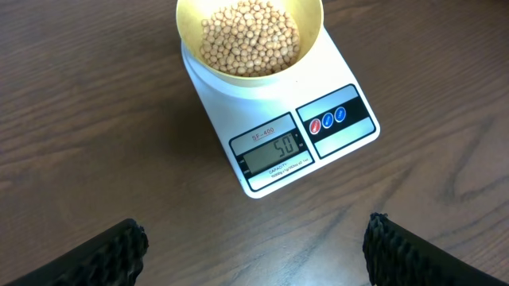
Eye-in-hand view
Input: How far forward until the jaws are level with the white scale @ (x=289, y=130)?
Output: Looks like 16 centimeters.
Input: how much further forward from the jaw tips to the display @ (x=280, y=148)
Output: 15 centimeters from the fingertips.
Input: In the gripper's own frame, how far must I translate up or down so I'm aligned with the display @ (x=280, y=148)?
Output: The up/down offset of the display @ (x=280, y=148) from the tool axis, in the gripper's own frame, is 4 centimeters down.
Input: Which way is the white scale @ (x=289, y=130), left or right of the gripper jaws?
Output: From what I can see, right.
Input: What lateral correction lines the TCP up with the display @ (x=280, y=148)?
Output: Something like 2 centimeters right.
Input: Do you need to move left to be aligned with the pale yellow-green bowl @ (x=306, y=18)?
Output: No.
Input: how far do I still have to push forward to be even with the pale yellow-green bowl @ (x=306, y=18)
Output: 18 centimeters forward.
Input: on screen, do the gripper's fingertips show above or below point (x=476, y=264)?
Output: The gripper's fingertips appear above point (x=476, y=264) in the image.
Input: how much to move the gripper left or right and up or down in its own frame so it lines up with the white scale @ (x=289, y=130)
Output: Aligning the claw with the white scale @ (x=289, y=130) in the gripper's own frame takes 3 centimeters right and 3 centimeters down.
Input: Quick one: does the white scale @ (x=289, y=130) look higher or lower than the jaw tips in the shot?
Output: The white scale @ (x=289, y=130) is higher in the shot.
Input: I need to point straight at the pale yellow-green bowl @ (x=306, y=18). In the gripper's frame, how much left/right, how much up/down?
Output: It's 4 centimeters right and 7 centimeters up in the gripper's frame.
